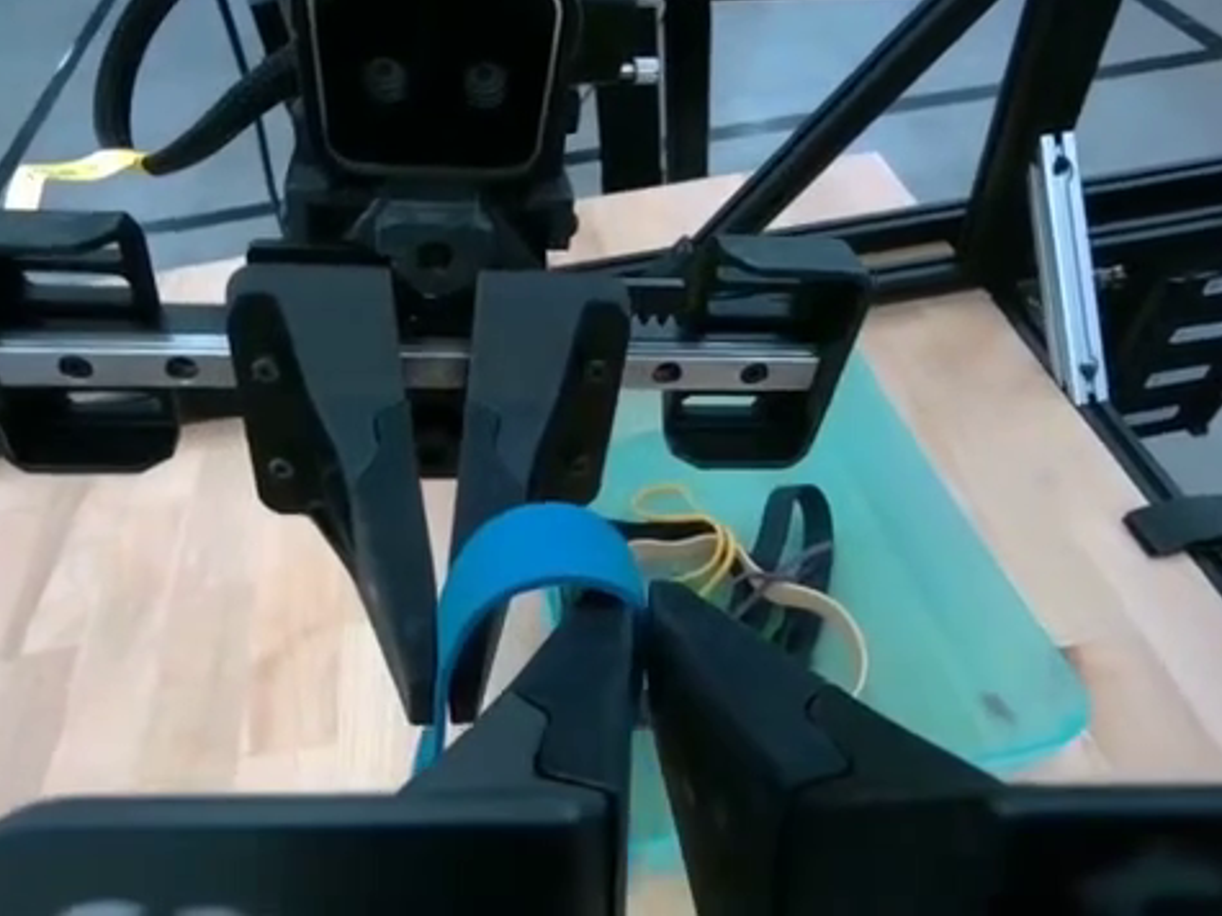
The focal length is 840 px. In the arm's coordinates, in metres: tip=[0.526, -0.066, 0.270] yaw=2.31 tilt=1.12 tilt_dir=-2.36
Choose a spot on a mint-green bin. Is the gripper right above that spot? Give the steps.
Mint-green bin: at (976, 685)
Spot straight below the gripper: (629, 607)
Offset right in the picture ~ 0.154 m
Offset up in the picture ~ 0.122 m (measured parallel to the ground, though from here the point appears below the landing spot)
Picture right, in the arm's axes = (cos(yaw), sin(yaw)) = (cos(2.31), sin(2.31)) = (-0.674, 0.739)
Picture up, in the arm's axes = (-sin(yaw), cos(yaw)) = (-0.739, -0.674)
Move = offset right * picture right + offset up * picture up = 0.154 * (-0.674, 0.739) + 0.122 * (-0.739, -0.674) = (-0.194, 0.032) m
Goal = tip + move = (0.526, -0.066) + (-0.194, 0.032) = (0.332, -0.034) m
Distance to move = sqrt((-0.194)**2 + 0.032**2) = 0.197 m
Lined up (within 0.02 m)? 0.197 >= 0.02, so no
